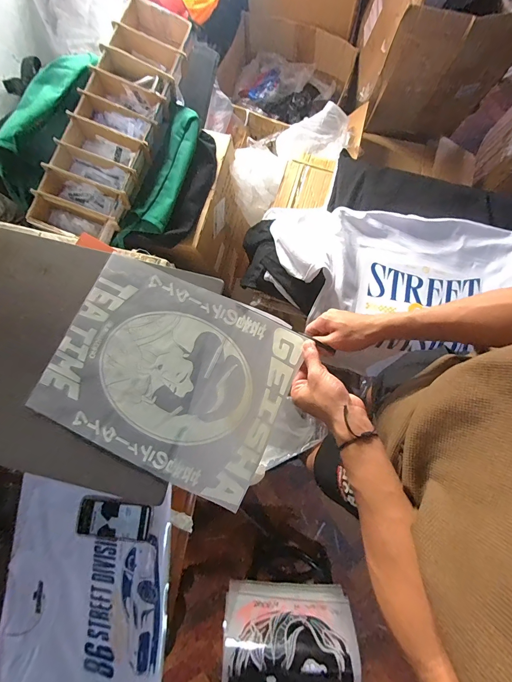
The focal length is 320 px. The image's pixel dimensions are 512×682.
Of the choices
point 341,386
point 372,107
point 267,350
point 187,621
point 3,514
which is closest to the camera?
point 341,386

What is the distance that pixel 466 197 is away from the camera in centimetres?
88.1

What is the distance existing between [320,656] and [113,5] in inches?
67.11

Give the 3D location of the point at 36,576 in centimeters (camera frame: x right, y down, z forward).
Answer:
(-49.1, 52.7, 78.1)

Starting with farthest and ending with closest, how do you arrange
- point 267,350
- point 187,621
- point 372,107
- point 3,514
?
1. point 187,621
2. point 372,107
3. point 3,514
4. point 267,350

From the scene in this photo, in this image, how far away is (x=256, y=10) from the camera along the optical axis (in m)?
1.277

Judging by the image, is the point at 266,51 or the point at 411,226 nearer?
the point at 411,226

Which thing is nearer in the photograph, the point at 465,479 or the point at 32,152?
the point at 465,479

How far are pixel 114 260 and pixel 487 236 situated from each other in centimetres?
93.9

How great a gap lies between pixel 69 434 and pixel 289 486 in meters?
1.048

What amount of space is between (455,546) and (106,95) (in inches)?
43.01

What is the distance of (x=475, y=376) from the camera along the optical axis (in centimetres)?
33.3

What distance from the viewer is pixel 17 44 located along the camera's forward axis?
82.0 centimetres

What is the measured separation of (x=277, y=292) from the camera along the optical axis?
2.924 ft

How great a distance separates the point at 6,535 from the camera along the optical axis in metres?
0.826

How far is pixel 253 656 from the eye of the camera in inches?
31.79

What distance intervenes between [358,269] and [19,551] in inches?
42.40

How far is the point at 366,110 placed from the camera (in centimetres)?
114.1

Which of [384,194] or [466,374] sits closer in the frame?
[466,374]

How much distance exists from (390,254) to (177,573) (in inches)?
37.37

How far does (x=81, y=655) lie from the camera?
0.751 metres

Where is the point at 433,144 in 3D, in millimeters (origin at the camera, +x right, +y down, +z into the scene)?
(778, -860, 1299)

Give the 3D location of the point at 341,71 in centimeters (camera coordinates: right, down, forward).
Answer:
(39.7, -124.4, 137.2)
